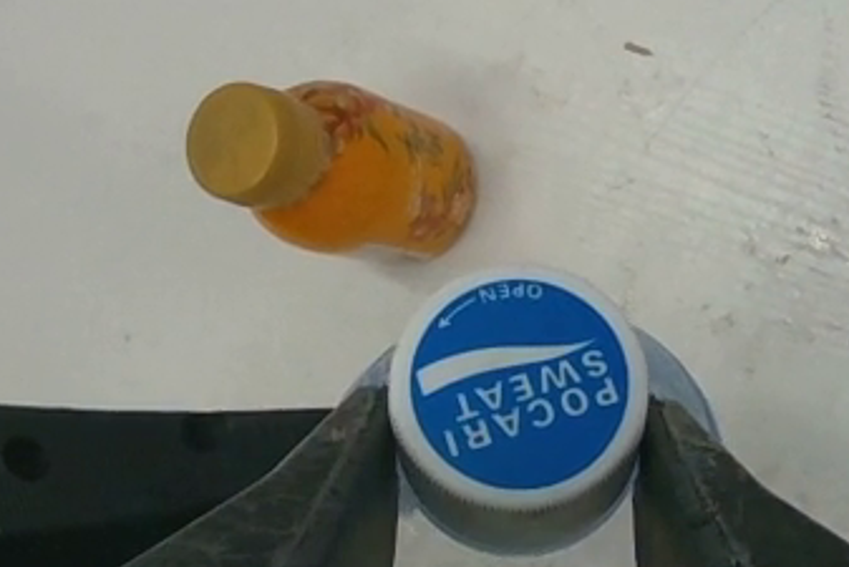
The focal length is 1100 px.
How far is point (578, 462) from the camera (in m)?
0.120
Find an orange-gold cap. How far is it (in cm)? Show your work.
Location: (240, 144)
Edges: (190, 125), (327, 170)
Span in pixels = sqrt((327 - 190)^2 + (170 - 125)^2) = 144 px
Real span ≈ 4.7 cm
Depth = focal length * real span / span in pixels = 1100 * 4.7 / 144 = 35.9 cm
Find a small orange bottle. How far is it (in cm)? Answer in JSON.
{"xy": [358, 177], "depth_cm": 38.1}
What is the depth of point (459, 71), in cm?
46.0
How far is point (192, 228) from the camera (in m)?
0.507
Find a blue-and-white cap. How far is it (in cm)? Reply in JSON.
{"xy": [517, 391], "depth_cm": 12.3}
